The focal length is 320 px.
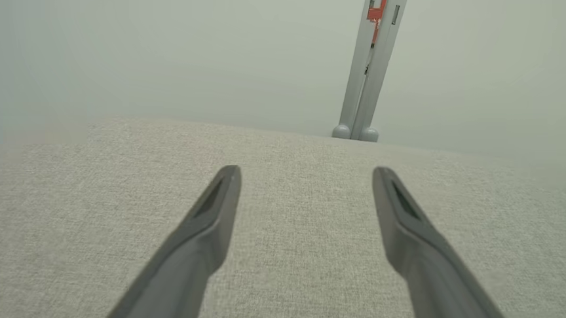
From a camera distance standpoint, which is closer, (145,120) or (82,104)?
(145,120)

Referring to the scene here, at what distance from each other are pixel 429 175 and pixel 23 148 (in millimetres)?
418

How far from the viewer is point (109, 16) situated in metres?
0.60

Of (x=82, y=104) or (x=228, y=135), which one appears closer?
(x=228, y=135)

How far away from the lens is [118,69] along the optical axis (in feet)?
2.15

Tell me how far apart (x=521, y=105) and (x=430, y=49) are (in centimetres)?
26.2

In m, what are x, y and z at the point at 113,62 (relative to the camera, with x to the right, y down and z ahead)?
(-0.337, -0.192, 0.647)

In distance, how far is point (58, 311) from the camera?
7.04 inches

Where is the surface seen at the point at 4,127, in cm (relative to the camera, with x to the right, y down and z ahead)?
(-62.0, -7.0, 72.0)

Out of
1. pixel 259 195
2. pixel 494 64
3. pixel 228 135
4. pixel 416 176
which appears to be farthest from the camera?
pixel 494 64

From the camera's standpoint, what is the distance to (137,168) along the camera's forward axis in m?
0.30

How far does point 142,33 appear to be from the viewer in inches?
24.31

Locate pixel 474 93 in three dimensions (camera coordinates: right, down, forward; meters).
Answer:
(0.415, -0.141, 0.672)

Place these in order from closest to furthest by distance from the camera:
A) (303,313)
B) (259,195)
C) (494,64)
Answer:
(303,313), (259,195), (494,64)

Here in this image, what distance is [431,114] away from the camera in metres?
0.70

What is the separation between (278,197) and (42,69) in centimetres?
64.9

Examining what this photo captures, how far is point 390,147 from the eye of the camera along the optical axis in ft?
1.30

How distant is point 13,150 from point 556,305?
48.0 centimetres

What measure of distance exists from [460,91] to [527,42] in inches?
6.11

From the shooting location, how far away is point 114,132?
1.176ft

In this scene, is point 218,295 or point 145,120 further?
point 145,120

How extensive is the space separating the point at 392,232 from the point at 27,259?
0.23 meters

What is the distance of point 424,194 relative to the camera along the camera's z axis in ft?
0.99
